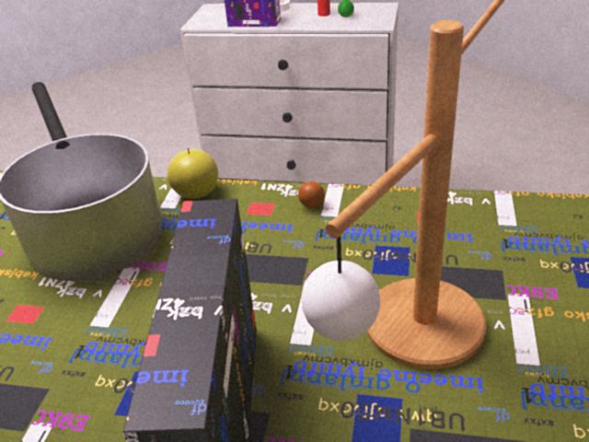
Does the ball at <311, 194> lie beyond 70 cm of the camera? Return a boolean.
true
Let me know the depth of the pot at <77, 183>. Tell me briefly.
Around 96.8 cm.
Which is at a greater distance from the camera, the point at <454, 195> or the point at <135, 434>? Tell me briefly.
It would be the point at <454, 195>.
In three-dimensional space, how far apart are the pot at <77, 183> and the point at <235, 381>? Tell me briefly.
Approximately 53.5 cm.
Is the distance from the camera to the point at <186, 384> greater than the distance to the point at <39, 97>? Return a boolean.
false
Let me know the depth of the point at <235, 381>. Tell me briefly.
Maybe 55.9 cm.
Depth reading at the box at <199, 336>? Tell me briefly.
Around 48.5 cm.
